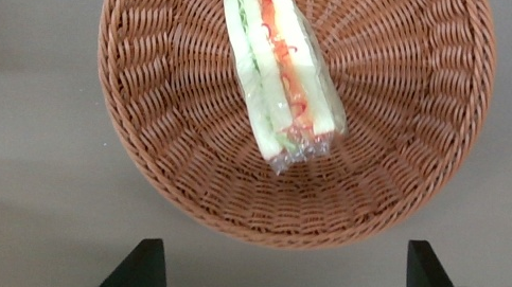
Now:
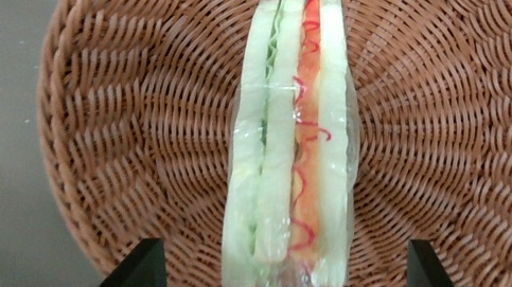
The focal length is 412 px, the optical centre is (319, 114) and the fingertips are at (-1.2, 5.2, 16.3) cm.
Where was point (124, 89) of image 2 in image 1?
[160, 90]
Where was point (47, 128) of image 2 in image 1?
[121, 129]
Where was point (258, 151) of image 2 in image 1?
[255, 75]
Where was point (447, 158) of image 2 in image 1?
[402, 79]
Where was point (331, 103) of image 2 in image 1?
[290, 29]
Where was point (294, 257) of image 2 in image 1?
[298, 121]
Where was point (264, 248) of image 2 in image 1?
[278, 123]
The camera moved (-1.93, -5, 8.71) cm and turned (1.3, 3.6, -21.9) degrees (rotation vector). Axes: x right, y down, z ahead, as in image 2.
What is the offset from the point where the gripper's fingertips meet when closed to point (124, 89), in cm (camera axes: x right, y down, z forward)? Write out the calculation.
Same point in image 1: (160, 90)
Lens distortion: small
Corrected for the turn = (160, 90) rotated by (-1.3, -3.6, 21.9) degrees = (150, 35)
Disparity in y = 35 - 89 = -54 px
Pixels from centre = 35 - 114 = -79 px
Depth = (focal length · move down - pixels from centre · move ahead) / disparity = (412 · (-5) - (-79) · 8.71) / (-54) = (-2060 - (-688.09)) / (-54) = -1371.91 / (-54) = 25.4 cm
Right of the camera = (x - centre x) · depth / focal length = (124 - 319) · 25.4 / 412 = -12.0 cm
Down from the camera = (y - centre y) · depth / focal length = (89 - 114) · 25.4 / 412 = -1.5 cm
From the fingertips = (right, down, depth) - fingertips = (-12.0, -1.5, 25.4) - (-1.2, 5.2, 16.3) = (-10.8, -6.7, 9.1) cm
Would the fingertips close on that exact spot? no
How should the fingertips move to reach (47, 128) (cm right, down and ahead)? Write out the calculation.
Same point in image 1: (121, 129)
Lens distortion: small
Corrected for the turn = (121, 129) rotated by (-1.3, -3.6, 21.9) degrees = (96, 56)
Disparity in y = 56 - 128 = -72 px
Pixels from centre = 56 - 114 = -58 px
Depth = (focal length · move down - pixels from centre · move ahead) / disparity = (412 · (-5) - (-58) · 8.71) / (-72) = (-2060 - (-505.18)) / (-72) = -1554.82 / (-72) = 21.6 cm
Right of the camera ≈ -14.4 cm
Down from the camera ≈ 0.7 cm
From the fingertips = (right, down, depth) - fingertips = (-14.4, 0.7, 21.6) - (-1.2, 5.2, 16.3) = (-13.2, -4.5, 5.3) cm
Would the fingertips close on that exact spot? no
